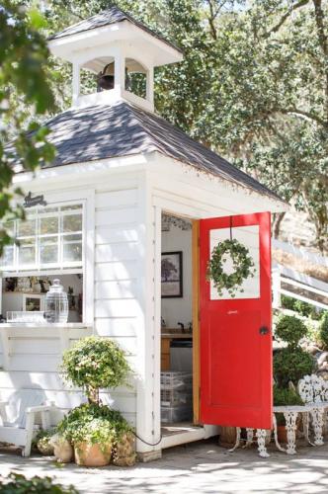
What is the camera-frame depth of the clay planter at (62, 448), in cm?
610.5
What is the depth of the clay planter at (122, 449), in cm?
594.9
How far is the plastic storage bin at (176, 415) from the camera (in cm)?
776.6
